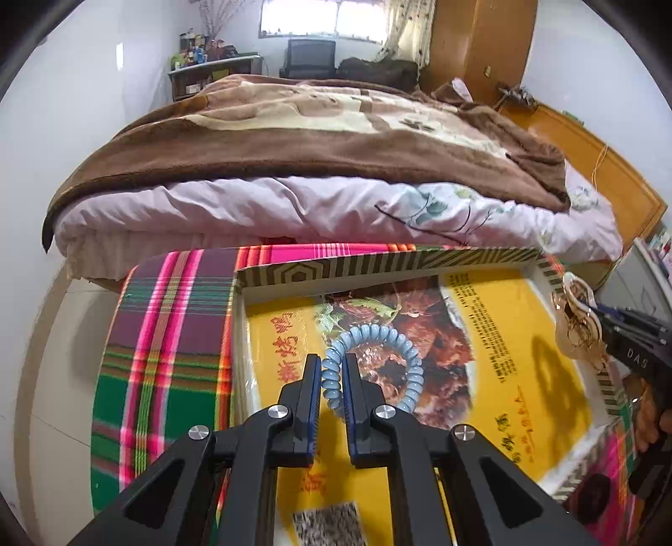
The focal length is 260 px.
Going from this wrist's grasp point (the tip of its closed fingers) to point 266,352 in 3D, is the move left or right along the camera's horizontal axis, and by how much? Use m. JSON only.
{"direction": "left", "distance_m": 0.046}

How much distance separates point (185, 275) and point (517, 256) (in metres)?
0.339

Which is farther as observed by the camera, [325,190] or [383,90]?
[383,90]

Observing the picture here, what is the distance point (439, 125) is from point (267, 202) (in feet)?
2.972

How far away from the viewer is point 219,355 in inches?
6.58

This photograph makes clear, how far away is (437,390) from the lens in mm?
161

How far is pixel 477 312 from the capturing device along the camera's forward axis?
207mm

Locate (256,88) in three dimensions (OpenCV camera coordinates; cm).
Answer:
(-28.0, -75.2, 69.3)

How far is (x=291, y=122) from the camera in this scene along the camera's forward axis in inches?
22.62

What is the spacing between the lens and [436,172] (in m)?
0.482

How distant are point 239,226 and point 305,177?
5.56 inches

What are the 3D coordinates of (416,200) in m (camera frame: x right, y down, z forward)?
(0.144, -0.161, 0.410)

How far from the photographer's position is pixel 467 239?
429 millimetres

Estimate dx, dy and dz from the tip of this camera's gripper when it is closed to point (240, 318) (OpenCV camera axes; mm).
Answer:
(-62, -18, 34)

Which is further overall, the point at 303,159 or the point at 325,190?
the point at 303,159

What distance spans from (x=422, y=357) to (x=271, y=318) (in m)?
0.114

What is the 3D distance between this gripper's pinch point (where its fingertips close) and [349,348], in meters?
0.011

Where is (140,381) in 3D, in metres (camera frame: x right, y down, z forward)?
(-0.142, 0.065, 0.143)

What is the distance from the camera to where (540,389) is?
163 millimetres

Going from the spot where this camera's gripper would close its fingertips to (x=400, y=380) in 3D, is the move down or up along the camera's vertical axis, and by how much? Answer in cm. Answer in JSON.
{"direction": "down", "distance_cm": 2.4}

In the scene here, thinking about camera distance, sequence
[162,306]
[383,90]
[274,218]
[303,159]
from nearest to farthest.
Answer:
[162,306]
[274,218]
[303,159]
[383,90]

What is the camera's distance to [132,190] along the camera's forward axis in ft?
1.064

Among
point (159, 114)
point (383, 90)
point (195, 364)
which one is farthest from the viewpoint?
point (383, 90)

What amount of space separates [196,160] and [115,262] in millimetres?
248

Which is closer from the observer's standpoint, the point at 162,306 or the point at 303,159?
the point at 162,306

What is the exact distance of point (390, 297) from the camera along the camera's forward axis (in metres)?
0.207

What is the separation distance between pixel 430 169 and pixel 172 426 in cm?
60.2
